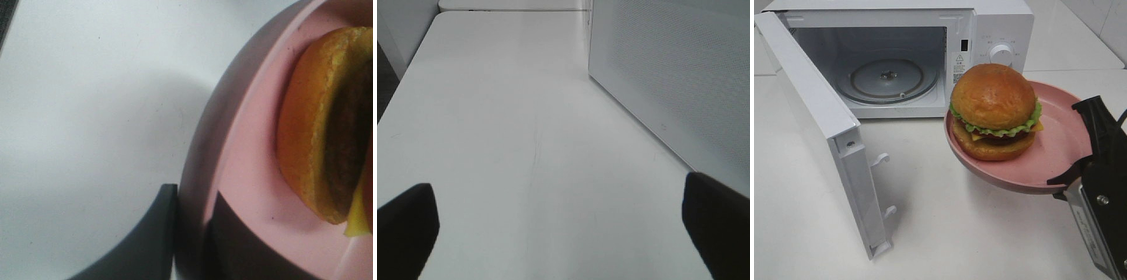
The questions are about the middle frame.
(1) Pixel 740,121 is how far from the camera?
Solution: Approx. 32.6 cm.
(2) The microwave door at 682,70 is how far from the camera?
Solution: Approx. 36.7 cm.
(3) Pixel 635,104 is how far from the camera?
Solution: Approx. 49.1 cm.
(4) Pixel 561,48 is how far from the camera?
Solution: Approx. 64.2 cm.
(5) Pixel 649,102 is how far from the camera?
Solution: Approx. 45.1 cm.
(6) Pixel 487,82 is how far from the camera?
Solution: Approx. 57.2 cm.
